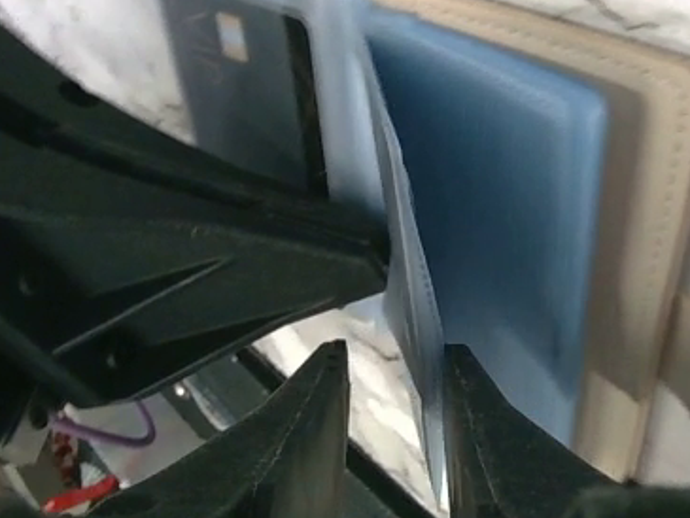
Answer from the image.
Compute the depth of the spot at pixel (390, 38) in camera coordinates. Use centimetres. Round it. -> 14
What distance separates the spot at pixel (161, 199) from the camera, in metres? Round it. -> 0.16
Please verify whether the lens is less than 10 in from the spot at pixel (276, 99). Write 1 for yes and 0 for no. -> 1
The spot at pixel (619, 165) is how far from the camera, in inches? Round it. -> 5
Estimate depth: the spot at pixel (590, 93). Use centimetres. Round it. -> 11
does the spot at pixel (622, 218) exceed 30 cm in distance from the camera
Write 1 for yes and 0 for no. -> 0
